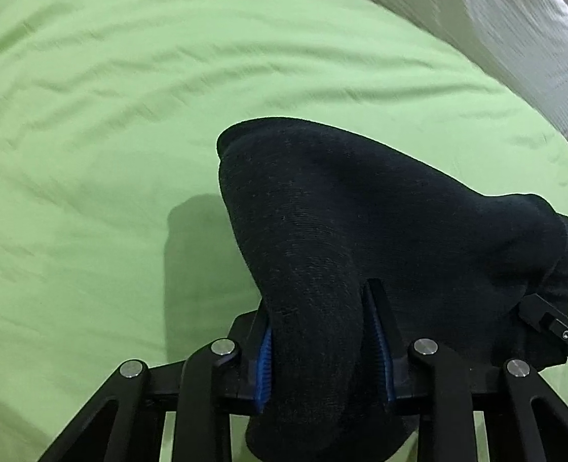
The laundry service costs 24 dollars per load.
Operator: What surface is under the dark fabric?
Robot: A light green cloth
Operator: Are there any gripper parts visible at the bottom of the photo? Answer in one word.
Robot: Yes
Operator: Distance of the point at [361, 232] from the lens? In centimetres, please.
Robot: 12 centimeters
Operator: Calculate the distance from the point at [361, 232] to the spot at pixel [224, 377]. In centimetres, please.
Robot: 7 centimeters
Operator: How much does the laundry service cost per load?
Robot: The laundry service costs 24 dollars per load.
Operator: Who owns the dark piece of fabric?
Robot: The photo can't show who owns it.
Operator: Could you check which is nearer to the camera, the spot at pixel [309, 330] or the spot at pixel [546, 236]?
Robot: the spot at pixel [309, 330]
